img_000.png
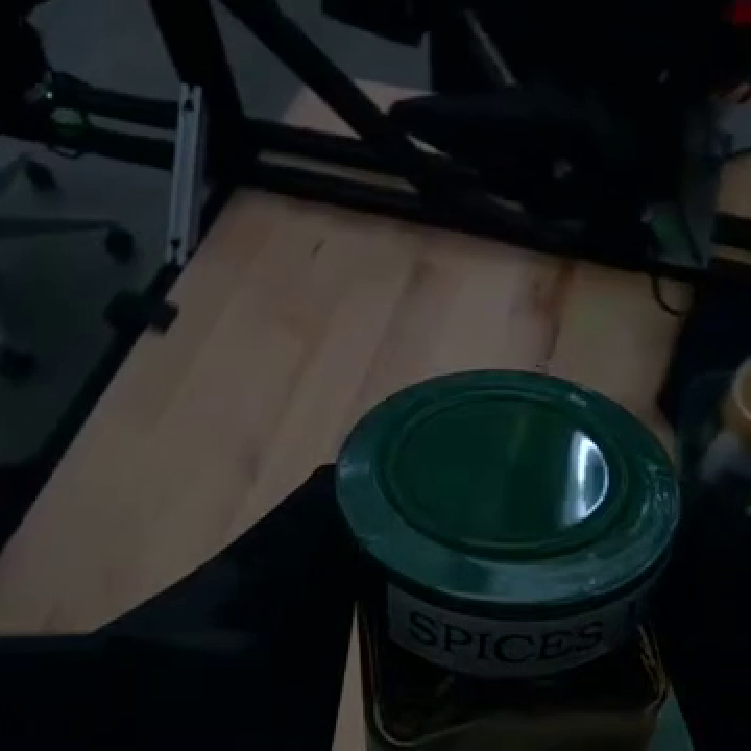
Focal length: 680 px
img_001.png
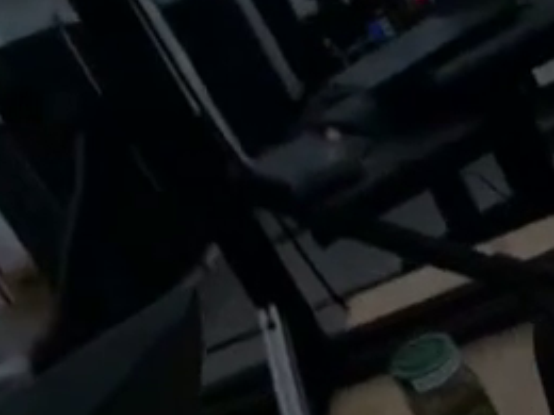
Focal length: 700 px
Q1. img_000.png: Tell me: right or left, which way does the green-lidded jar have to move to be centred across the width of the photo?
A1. left

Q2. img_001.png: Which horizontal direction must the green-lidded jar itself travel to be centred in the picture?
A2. left

